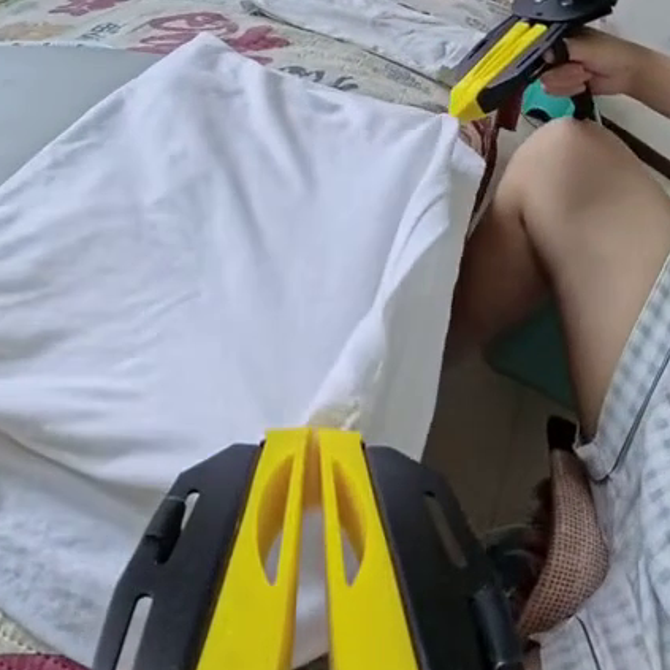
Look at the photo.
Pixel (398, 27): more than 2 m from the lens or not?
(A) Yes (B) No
B
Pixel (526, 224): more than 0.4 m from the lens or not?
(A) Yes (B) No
A
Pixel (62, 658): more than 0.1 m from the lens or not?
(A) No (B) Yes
B
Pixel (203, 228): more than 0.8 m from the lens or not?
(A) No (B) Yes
A
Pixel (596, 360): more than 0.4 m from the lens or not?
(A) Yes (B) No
A
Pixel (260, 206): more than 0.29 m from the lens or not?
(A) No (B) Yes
B
